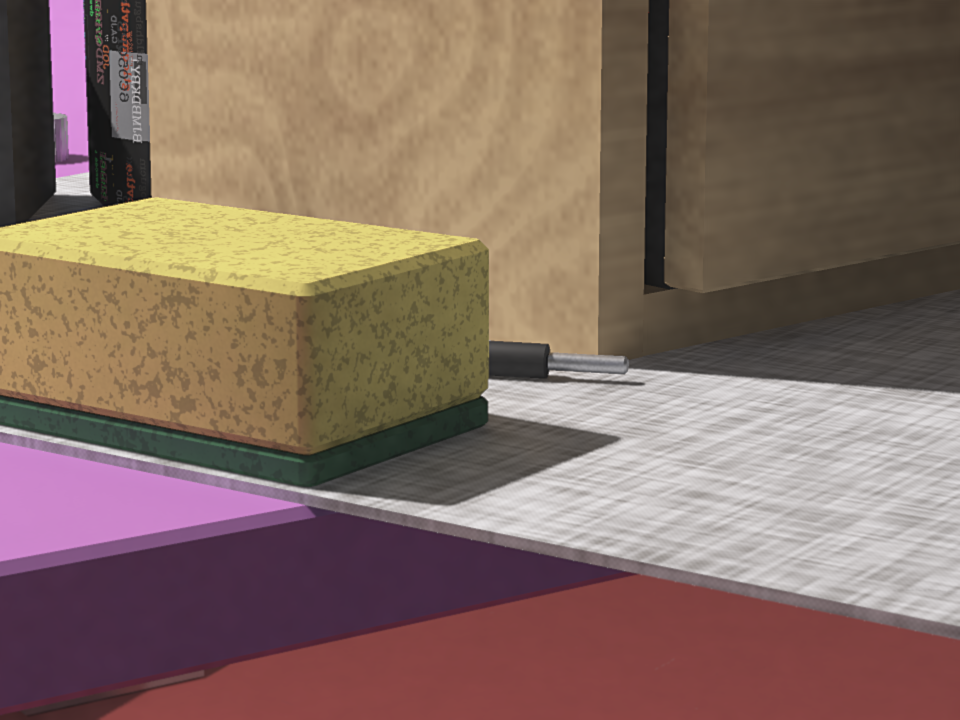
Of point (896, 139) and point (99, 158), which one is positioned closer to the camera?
point (896, 139)

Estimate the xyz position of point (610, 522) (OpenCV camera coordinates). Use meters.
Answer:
(0.023, 0.029, 0.451)

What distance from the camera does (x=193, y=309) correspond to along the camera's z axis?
0.479 metres

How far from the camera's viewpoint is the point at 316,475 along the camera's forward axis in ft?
1.548

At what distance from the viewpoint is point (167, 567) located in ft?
1.485

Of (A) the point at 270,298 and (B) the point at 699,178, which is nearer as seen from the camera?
(A) the point at 270,298

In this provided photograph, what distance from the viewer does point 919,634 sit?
9.823 ft

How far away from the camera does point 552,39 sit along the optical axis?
564 mm

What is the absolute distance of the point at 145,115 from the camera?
0.732 meters

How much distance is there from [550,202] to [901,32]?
99mm

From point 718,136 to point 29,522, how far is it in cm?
19.0

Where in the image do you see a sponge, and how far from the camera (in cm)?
[242,337], 47.3 cm

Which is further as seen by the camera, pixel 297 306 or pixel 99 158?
pixel 99 158

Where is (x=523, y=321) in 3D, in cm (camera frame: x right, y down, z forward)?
(1.0, -0.9, 58.5)

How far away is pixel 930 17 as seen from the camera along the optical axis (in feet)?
1.997

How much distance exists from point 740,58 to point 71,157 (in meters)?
0.382

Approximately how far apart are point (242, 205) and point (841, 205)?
160mm

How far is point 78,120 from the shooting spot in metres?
0.984
